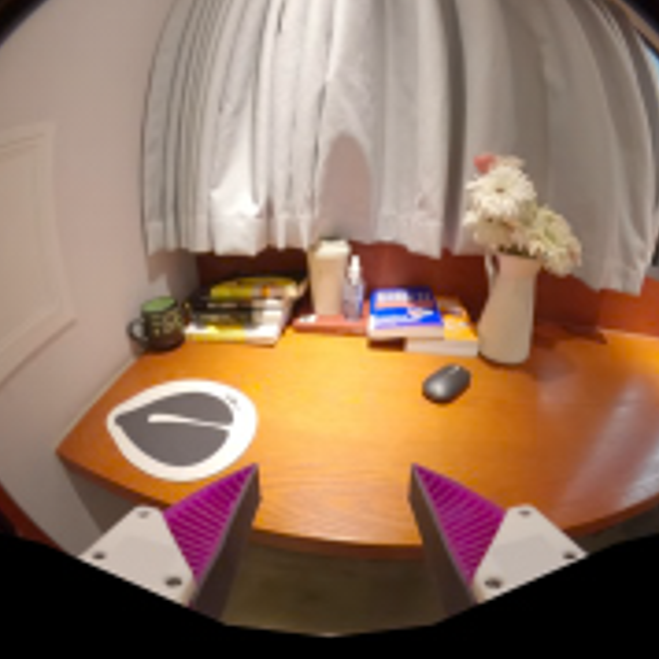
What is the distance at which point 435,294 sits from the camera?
78.1 centimetres

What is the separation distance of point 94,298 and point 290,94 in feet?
1.674

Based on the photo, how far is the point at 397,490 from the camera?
0.349 metres

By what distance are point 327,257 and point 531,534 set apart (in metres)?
0.614

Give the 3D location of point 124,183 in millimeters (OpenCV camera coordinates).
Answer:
(-407, -296, 497)

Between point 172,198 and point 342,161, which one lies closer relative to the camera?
point 342,161

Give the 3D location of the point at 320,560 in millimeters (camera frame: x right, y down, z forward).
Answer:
(-31, 755, 862)

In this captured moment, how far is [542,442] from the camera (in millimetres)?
390

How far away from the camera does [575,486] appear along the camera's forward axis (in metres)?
0.305

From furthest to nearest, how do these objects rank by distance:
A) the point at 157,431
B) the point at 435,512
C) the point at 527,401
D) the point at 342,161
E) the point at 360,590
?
the point at 360,590, the point at 342,161, the point at 527,401, the point at 157,431, the point at 435,512

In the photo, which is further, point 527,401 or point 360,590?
point 360,590

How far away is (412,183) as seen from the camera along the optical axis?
2.025ft

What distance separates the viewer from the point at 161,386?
0.523 metres

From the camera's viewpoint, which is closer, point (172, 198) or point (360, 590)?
point (172, 198)

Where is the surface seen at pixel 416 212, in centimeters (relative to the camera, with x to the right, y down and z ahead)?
(16.6, -22.5, 57.8)

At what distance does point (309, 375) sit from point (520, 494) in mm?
391

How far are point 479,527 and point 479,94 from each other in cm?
69.5

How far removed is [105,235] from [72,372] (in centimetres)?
25.8

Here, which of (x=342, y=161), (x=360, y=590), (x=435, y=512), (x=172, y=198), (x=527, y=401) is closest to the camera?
(x=435, y=512)

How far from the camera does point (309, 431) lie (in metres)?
0.442

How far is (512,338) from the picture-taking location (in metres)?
0.557

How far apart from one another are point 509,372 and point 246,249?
54.5 cm

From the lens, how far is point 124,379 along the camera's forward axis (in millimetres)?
544
